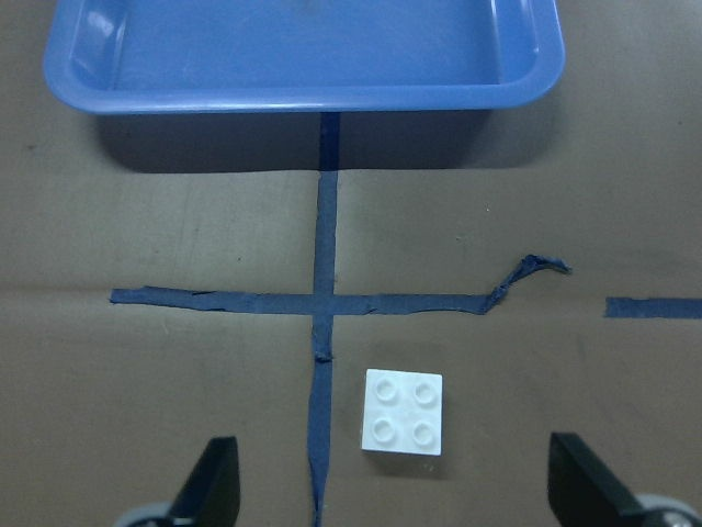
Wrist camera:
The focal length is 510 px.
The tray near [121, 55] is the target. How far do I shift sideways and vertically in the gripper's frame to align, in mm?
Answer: Left 146 mm, then up 162 mm.
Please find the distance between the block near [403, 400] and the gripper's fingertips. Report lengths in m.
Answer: 0.050 m.
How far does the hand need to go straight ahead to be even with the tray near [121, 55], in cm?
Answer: 15.2 cm.
